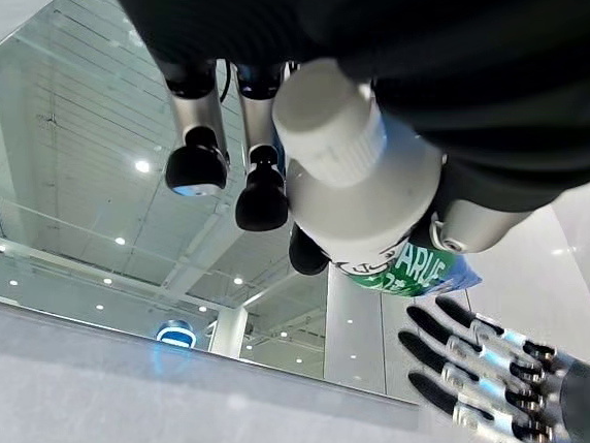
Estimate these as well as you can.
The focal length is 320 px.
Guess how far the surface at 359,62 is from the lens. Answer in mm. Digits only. 60
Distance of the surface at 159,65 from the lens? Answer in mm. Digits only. 84
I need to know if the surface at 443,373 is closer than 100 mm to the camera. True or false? false
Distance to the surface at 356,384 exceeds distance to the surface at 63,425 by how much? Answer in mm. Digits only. 191
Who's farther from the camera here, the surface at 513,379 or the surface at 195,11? surface at 513,379
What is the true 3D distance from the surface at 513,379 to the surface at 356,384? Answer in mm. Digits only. 340
